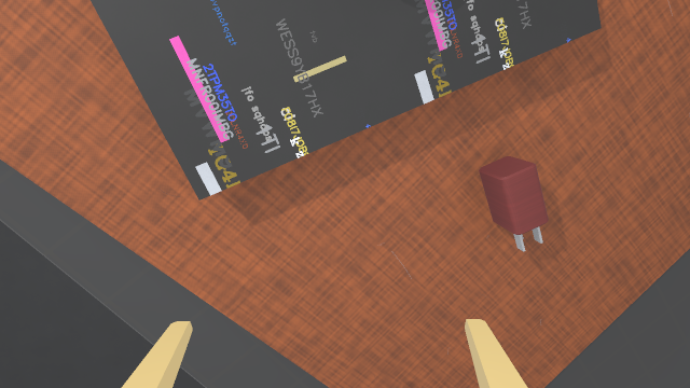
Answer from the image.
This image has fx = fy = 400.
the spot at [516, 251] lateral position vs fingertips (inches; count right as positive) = 5
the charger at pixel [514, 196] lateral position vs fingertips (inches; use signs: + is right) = 4
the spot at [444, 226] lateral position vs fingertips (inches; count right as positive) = 3
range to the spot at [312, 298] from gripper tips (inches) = 5
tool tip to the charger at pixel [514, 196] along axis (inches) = 4
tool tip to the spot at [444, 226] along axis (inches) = 5
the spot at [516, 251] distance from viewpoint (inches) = 11
